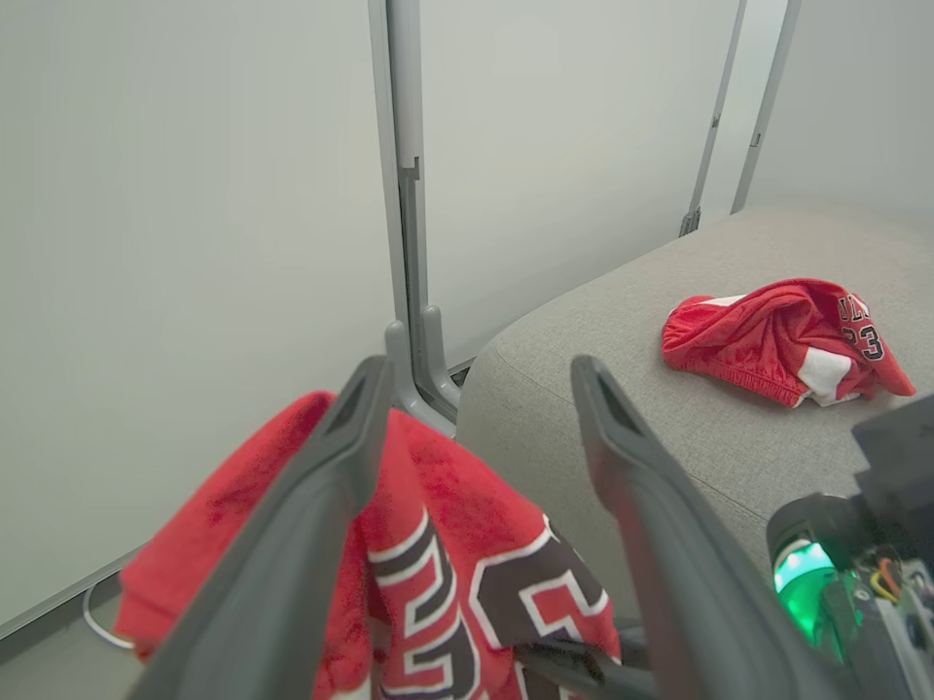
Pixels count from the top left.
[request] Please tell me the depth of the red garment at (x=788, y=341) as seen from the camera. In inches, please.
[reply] About 16.8 inches.
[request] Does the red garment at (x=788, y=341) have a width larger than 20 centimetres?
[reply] No.
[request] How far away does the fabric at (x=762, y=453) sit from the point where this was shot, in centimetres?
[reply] About 41.2 centimetres.
